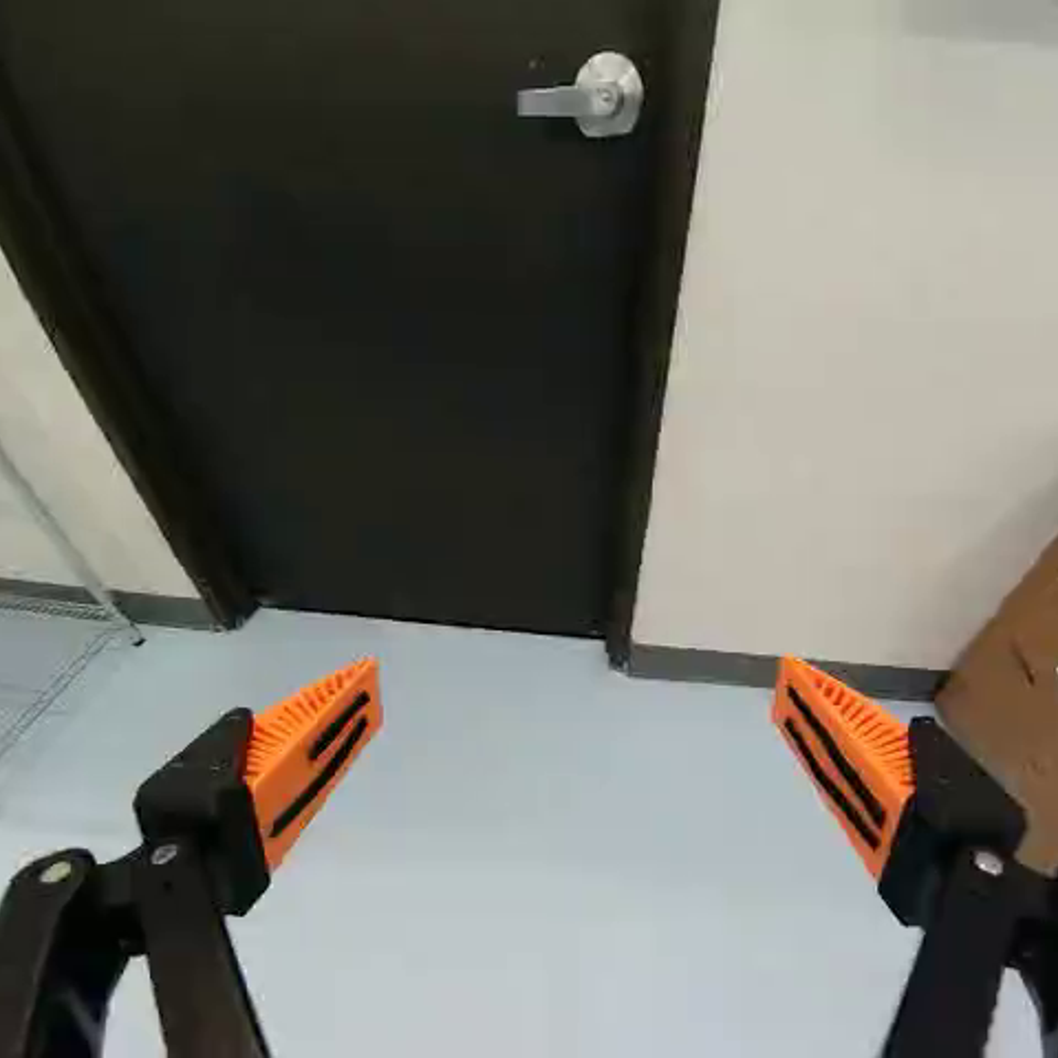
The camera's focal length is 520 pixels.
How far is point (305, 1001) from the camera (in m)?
0.708
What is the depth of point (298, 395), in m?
0.893
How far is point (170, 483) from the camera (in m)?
1.012
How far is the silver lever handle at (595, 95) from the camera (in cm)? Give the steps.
Real span ≈ 14.3 cm
Edges: (519, 95), (642, 95)
Span in the image = 642 − 519 = 123 px
Depth = focal length × real span ÷ span in the image = 520 × 14.3 ÷ 123 = 60.5 cm
